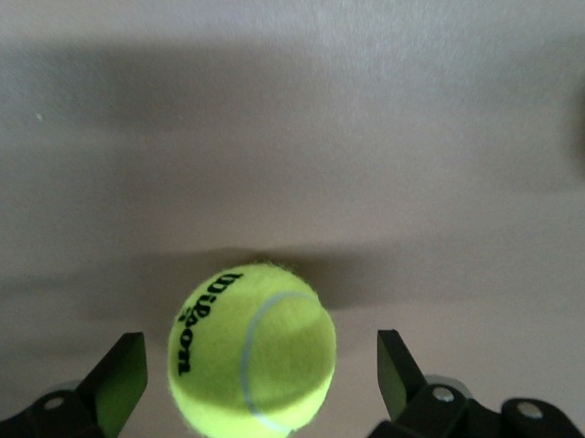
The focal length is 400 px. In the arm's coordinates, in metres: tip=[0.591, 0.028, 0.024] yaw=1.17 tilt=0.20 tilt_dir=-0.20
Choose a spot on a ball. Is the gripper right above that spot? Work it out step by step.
Ball: at (252, 348)
Where the gripper would land: (261, 338)
Error right in the image ≈ -0.003 m
Error up in the image ≈ 0.015 m, ignoring height (the point only appears below the landing spot because of the viewpoint)
Image right, in the arm's axes = (cos(yaw), sin(yaw)) = (cos(1.17), sin(1.17)) = (0.390, 0.921)
Image up, in the arm's axes = (-sin(yaw), cos(yaw)) = (-0.921, 0.390)
Move = error right × image right + error up × image up = -0.003 × (0.390, 0.921) + 0.015 × (-0.921, 0.390) = (-0.015, 0.003) m
Goal = tip + move = (0.591, 0.028) + (-0.015, 0.003) = (0.576, 0.031) m
Length of the move = √((-0.015)² + 0.003²) = 0.015 m
Lined up (within 0.02 m)? 0.015 < 0.02, so yes
